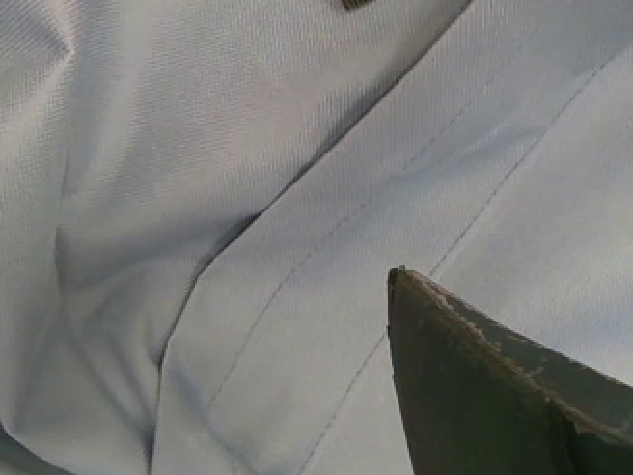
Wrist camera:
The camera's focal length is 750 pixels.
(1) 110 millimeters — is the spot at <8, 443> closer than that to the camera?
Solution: no
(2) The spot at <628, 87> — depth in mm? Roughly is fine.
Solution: I'd estimate 230 millimeters.
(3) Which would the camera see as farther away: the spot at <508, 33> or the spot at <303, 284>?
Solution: The spot at <303, 284>, it's more distant.
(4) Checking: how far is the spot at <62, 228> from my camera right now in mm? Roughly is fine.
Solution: About 209 millimeters.
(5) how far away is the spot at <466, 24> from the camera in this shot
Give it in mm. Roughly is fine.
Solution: It's 189 millimeters away.
